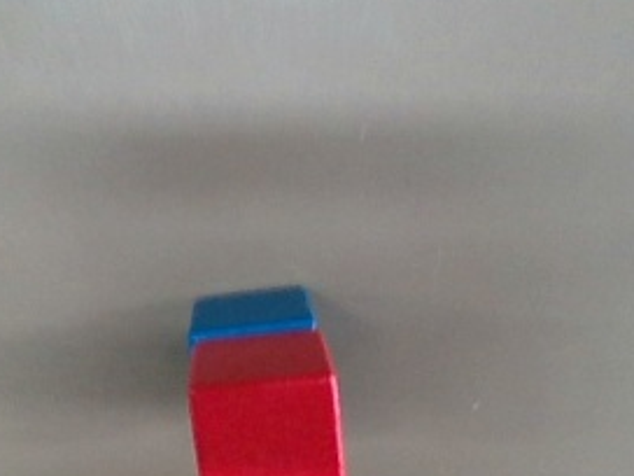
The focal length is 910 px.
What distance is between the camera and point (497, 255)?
394 millimetres

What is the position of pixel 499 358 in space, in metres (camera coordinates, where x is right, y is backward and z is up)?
(0.080, -0.404, -0.053)

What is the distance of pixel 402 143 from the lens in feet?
1.249

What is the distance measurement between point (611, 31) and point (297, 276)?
0.529ft

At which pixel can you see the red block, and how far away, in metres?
[271,423], 0.293 metres

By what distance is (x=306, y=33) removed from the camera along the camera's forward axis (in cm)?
36.8

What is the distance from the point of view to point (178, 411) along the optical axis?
397 millimetres

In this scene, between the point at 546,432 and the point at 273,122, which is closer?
the point at 273,122

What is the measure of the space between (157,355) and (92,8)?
148mm

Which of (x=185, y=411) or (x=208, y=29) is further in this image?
(x=185, y=411)

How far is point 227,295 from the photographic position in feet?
1.266

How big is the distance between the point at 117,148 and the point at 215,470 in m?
0.146

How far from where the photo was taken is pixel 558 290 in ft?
1.313

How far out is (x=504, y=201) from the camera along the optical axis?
1.278 feet

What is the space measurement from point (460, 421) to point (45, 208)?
205 mm

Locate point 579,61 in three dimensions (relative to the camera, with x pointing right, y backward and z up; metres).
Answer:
(0.105, -0.380, 0.071)

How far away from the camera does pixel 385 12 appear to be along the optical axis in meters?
0.369

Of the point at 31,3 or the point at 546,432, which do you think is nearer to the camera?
the point at 31,3
